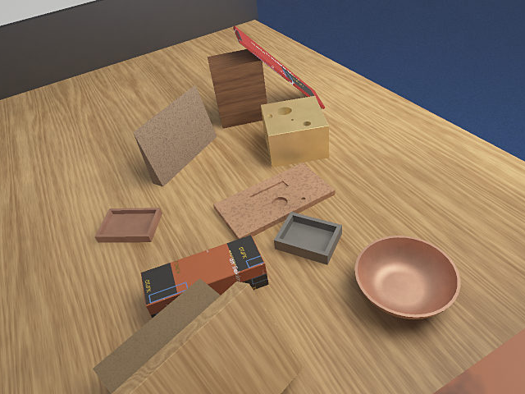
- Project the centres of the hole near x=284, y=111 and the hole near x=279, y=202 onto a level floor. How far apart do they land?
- approximately 166 millimeters
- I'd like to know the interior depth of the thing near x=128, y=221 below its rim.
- approximately 8 millimeters
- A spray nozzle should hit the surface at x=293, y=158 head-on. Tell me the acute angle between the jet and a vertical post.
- approximately 90°
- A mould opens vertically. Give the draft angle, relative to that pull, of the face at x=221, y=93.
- approximately 0°
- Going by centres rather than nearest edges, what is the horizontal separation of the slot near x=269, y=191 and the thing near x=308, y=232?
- approximately 110 millimeters
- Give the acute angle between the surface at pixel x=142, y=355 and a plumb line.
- approximately 90°
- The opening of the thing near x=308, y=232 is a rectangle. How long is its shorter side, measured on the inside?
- approximately 45 millimeters
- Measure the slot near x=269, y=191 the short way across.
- approximately 16 millimeters
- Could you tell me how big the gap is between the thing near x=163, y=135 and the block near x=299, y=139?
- approximately 90 millimeters
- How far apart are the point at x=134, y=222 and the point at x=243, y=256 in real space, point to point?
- approximately 212 millimeters
